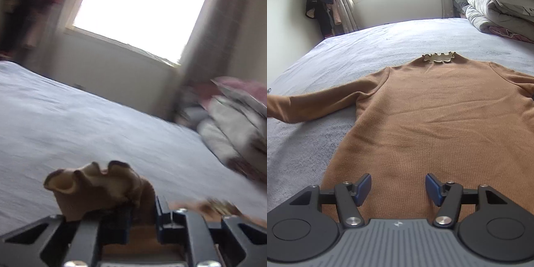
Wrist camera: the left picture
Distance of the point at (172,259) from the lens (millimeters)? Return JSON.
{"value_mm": 298}
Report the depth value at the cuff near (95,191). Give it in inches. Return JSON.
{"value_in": 4.0}
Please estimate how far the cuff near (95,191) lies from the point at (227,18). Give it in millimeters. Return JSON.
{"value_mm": 2785}
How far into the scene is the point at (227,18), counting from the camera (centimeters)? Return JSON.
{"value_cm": 225.8}
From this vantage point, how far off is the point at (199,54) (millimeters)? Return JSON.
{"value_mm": 2365}
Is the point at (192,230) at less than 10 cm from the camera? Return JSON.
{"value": true}
